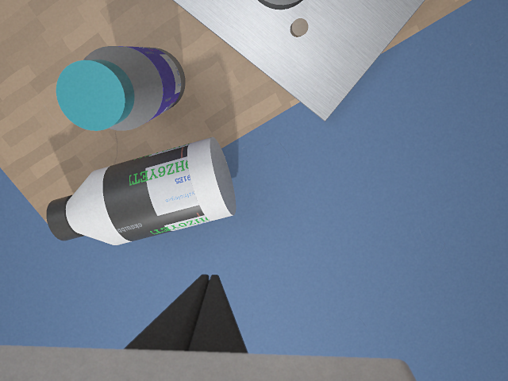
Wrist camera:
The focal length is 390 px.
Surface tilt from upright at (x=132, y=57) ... 20°
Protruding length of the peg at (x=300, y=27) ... 2.1 centimetres
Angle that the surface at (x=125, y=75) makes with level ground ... 90°
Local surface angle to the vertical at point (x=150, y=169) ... 38°
